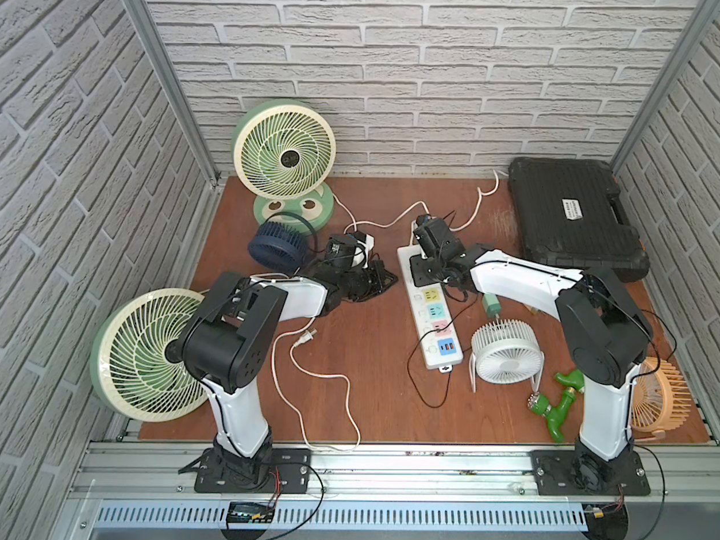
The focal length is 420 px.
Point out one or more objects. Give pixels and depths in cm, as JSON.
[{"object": "white small desk fan", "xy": [504, 351], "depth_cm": 77.1}, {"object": "black plastic tool case", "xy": [571, 215], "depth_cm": 104.5}, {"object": "dark blue small fan", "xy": [283, 237], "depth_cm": 104.2}, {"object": "black round connector box", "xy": [607, 524], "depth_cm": 71.3}, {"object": "small black controller box", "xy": [238, 511], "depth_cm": 73.4}]
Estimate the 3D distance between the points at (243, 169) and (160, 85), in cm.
31.7
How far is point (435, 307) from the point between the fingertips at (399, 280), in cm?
10.2
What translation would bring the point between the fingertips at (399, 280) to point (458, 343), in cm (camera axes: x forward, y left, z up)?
-6.6, -12.5, -12.2
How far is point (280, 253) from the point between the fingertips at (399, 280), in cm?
27.6
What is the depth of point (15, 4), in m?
0.601
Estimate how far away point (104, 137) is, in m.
0.801
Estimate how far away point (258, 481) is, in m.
0.670
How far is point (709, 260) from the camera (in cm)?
87.8
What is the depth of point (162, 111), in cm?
100.8
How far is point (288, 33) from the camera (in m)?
0.933
